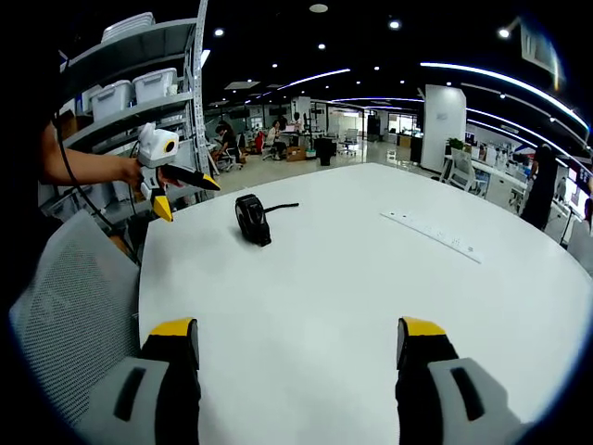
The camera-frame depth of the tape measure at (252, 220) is 36 centimetres.
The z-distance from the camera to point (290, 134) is 489 centimetres.
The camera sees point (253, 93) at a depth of 507 centimetres.
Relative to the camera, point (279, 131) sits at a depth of 497 centimetres.
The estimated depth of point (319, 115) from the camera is 532 centimetres.
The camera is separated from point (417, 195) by 61 centimetres.
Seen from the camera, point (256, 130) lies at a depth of 545 centimetres.
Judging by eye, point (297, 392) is 15 centimetres from the camera.
